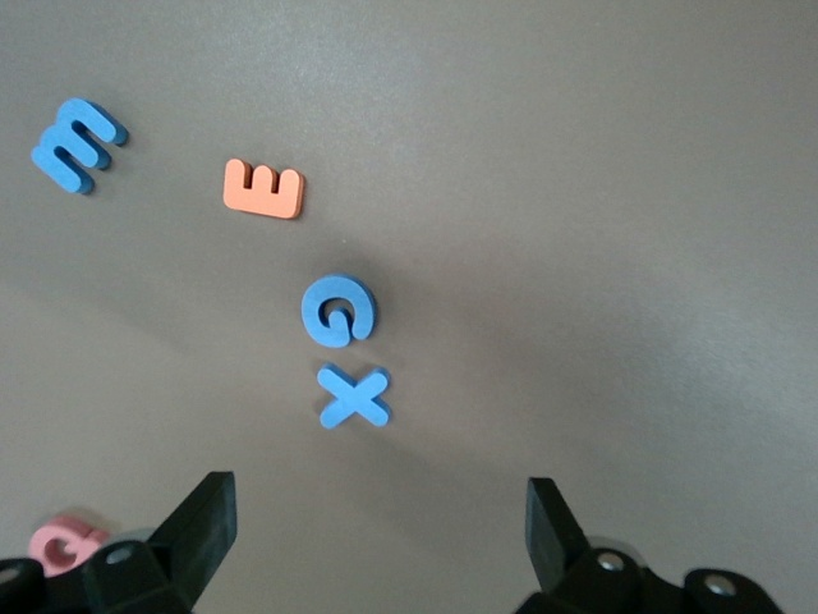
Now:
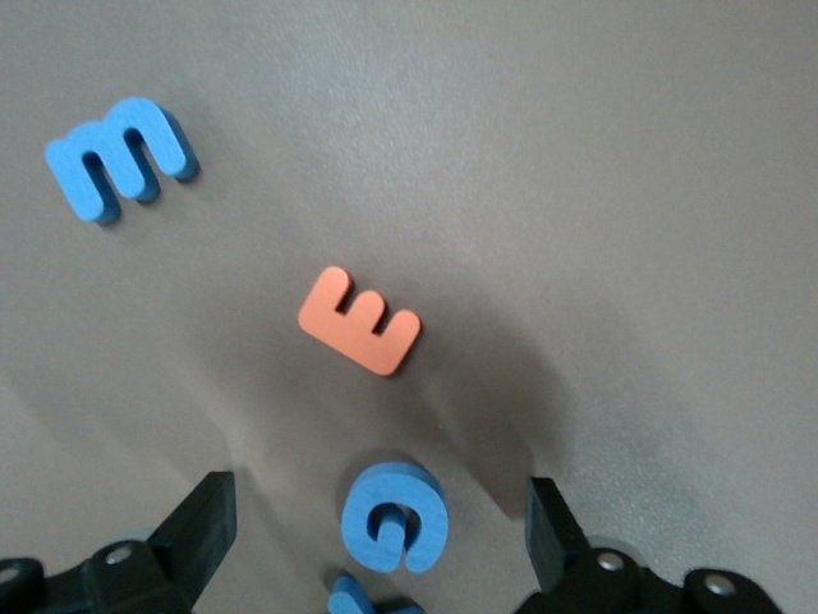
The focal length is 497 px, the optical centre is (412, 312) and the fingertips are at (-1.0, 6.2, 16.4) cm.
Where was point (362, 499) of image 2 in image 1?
[309, 303]
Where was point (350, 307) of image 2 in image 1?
[252, 181]
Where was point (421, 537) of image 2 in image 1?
[356, 315]
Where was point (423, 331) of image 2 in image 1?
[308, 181]
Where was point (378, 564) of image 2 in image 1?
[338, 342]
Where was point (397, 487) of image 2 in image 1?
[328, 287]
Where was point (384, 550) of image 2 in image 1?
[337, 332]
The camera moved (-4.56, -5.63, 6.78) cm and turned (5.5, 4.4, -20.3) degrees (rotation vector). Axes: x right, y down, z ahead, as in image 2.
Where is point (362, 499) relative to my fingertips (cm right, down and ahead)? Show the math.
Same point in image 1: (309, 303)
Lens distortion: small
Corrected for the turn = (309, 303) rotated by (-5.5, -4.4, 20.3) degrees = (271, 307)
Parallax in y = 307 - 499 = -192 px
Pixels from centre = 307 - 312 = -5 px
Depth = (focal length * move down - pixels from centre * move ahead) / parallax = (497 * (-5.63) - (-5) * 6.78) / (-192) = (-2798.11 - (-33.9)) / (-192) = -2764.21 / (-192) = 14.4 cm
Right of the camera = (x - centre x) * depth / focal length = (362 - 412) * 14.4 / 497 = -1.4 cm
Down from the camera = (y - centre y) * depth / focal length = (499 - 312) * 14.4 / 497 = 5.4 cm
From the fingertips = (right, down, depth) - fingertips = (-1.4, 5.4, 14.4) - (-1.0, 6.2, 16.4) = (-0.4, -0.8, -2.0) cm
Would the fingertips close on that exact spot? yes
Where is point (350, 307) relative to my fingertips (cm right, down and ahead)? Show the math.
Same point in image 1: (252, 181)
Lens distortion: small
Corrected for the turn = (252, 181) rotated by (-5.5, -4.4, 20.3) degrees = (262, 174)
Parallax in y = 174 - 307 = -133 px
Pixels from centre = 174 - 312 = -138 px
Depth = (focal length * move down - pixels from centre * move ahead) / parallax = (497 * (-5.63) - (-138) * 6.78) / (-133) = (-2798.11 - (-935.64)) / (-133) = -1862.47 / (-133) = 14.0 cm
Right of the camera = (x - centre x) * depth / focal length = (350 - 412) * 14.0 / 497 = -1.7 cm
Down from the camera = (y - centre y) * depth / focal length = (307 - 312) * 14.0 / 497 = -0.1 cm
From the fingertips = (right, down, depth) - fingertips = (-1.7, -0.1, 14.0) - (-1.0, 6.2, 16.4) = (-0.7, -6.3, -2.4) cm
Would the fingertips close on that exact spot? no
